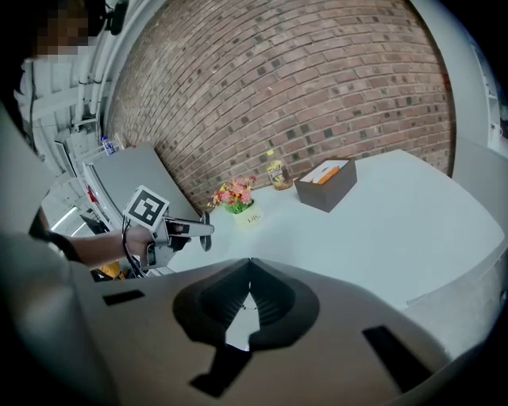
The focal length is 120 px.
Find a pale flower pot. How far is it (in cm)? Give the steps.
Pixel: (248, 219)
Edges: (236, 223), (261, 211)
Size in pixels = sqrt((261 - 236)^2 + (223 - 211)^2) = 28 px
Physical size ≈ 10.4 cm
Distance from the camera = focal length * physical size / size in pixels = 120 * 10.4 / 28 = 44.6 cm
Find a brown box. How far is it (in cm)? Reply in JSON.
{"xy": [323, 197], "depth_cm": 31.3}
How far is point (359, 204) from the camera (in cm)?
28.5
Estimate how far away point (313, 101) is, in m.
0.426
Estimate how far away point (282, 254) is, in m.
0.294
